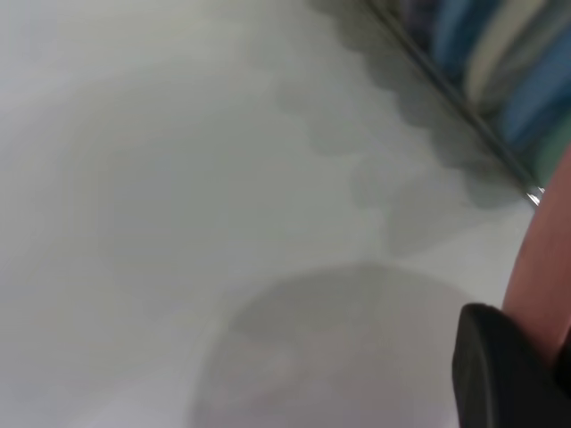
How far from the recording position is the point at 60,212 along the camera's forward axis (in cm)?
23.2

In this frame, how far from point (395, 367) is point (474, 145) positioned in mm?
197

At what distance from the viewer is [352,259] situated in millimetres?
290

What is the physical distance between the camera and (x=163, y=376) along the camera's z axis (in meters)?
0.216

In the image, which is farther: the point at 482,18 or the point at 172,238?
the point at 482,18

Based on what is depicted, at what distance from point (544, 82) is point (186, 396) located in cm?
24.8

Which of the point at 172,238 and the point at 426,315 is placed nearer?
the point at 172,238

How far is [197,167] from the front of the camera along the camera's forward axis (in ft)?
0.903

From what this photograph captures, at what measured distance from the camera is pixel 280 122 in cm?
31.9

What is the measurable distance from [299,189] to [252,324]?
0.283 feet

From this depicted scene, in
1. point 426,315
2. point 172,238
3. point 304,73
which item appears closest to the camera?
point 172,238

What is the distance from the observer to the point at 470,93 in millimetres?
364

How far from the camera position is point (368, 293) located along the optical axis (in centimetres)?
28.4

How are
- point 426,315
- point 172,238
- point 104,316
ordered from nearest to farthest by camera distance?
1. point 104,316
2. point 172,238
3. point 426,315

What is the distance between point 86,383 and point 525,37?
0.284m

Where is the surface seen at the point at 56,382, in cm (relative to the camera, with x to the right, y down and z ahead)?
(-8.4, 5.8, 19.9)

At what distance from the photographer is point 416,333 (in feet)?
0.931

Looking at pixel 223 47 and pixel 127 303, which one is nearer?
pixel 127 303

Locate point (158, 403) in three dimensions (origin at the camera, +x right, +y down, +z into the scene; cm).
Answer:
(-5.1, 7.0, 21.0)

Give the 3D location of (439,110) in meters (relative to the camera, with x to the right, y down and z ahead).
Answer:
(0.107, -0.080, 0.399)

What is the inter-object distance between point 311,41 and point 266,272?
185 millimetres

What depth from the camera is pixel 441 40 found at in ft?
1.165

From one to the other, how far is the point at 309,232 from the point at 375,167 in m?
0.076
